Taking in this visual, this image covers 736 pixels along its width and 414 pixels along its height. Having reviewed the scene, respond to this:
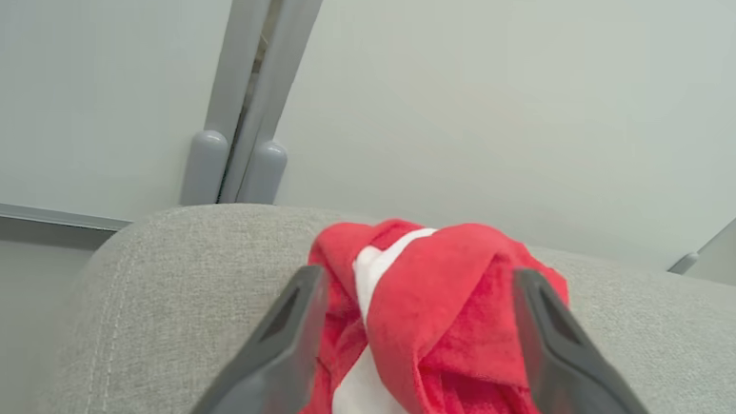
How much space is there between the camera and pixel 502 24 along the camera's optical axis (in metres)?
0.557

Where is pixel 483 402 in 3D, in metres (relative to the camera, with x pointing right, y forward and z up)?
(0.048, 0.186, -0.081)

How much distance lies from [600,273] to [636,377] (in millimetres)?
135

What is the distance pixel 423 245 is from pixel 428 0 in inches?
16.45

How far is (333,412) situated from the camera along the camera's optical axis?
0.188 m

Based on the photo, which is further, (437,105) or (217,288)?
(437,105)

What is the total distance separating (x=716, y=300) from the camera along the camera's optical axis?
528 mm

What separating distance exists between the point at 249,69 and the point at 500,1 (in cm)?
29.3

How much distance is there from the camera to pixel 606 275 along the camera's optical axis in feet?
1.486

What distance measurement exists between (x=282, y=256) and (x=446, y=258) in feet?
0.482

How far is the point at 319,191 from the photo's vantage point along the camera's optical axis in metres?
0.666

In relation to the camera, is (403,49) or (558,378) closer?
(558,378)

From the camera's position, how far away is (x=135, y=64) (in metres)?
0.504

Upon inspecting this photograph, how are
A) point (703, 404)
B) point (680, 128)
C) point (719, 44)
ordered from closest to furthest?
point (703, 404), point (719, 44), point (680, 128)

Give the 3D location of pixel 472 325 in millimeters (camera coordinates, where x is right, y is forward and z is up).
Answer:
(39, 169, -44)

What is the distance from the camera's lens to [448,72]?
1.922 feet

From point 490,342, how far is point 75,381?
8.12 inches

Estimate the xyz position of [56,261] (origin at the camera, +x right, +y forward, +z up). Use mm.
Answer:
(-394, 611, -70)

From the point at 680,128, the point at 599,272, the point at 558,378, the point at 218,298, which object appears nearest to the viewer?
the point at 558,378

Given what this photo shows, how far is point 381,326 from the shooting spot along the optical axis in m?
0.161

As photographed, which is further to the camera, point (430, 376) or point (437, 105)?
point (437, 105)

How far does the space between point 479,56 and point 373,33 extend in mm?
137

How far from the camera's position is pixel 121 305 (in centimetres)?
26.0
